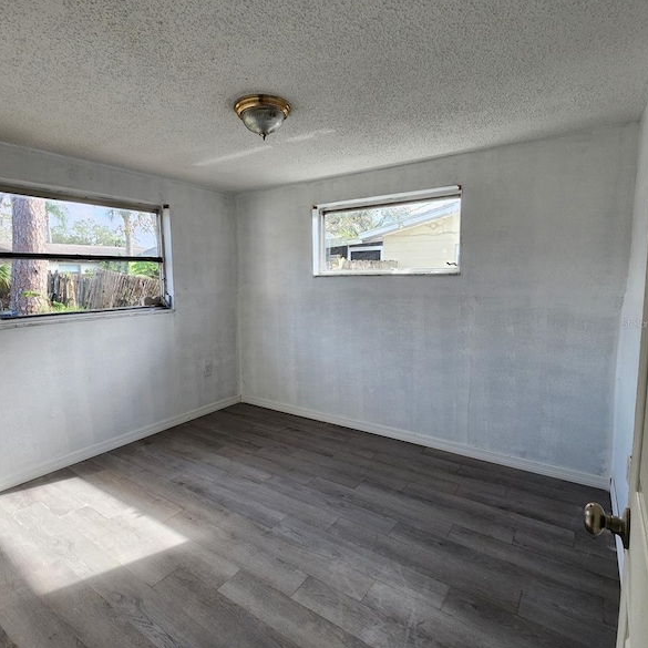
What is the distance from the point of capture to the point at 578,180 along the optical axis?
2542 millimetres

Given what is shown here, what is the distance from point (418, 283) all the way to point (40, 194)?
2.94 m

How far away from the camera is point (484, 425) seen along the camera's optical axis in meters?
3.02

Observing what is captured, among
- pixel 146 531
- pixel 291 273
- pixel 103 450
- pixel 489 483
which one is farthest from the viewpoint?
pixel 291 273

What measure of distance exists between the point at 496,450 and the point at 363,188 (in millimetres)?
2397

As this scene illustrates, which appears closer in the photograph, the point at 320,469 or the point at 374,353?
the point at 320,469

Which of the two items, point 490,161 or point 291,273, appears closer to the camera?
point 490,161

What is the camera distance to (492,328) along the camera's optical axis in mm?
2917

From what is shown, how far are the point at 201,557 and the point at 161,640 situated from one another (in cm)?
46

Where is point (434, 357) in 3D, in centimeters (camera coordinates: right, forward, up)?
(90, 318, -27)

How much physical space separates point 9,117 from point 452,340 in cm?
321

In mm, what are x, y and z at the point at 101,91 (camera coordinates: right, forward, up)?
(-1065, 1824, 1112)

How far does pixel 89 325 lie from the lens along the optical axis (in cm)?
307

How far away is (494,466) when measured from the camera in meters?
2.94

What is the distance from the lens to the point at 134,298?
11.3 ft

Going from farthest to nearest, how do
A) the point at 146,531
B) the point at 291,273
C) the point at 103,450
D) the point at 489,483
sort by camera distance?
1. the point at 291,273
2. the point at 103,450
3. the point at 489,483
4. the point at 146,531

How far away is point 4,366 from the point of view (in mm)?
2608

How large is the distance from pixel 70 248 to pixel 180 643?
2.71m

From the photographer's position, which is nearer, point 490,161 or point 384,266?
point 490,161

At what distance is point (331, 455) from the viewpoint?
10.3 feet

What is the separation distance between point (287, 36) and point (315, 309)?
2531 millimetres

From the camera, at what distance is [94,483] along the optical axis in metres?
2.70

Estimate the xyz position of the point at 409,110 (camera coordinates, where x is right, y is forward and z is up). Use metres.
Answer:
(0.46, 2.10, 1.16)
